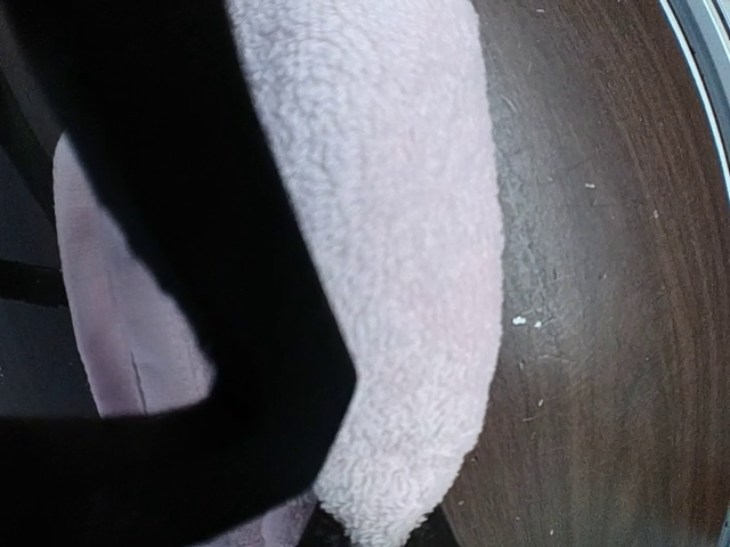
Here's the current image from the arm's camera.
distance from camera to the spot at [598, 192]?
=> Seen from the camera, the spot at [598, 192] lies at a depth of 11.2 cm.
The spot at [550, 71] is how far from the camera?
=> As far as I can tell, the spot at [550, 71] is 10.5 cm from the camera.
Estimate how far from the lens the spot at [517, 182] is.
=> From the viewpoint of this photo, the spot at [517, 182] is 10.9 cm away.
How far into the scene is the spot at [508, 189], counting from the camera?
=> The spot at [508, 189] has a depth from the camera of 10.9 cm.
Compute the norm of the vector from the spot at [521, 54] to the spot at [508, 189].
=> A straight line from the spot at [521, 54] to the spot at [508, 189] would be 4.8 cm long.
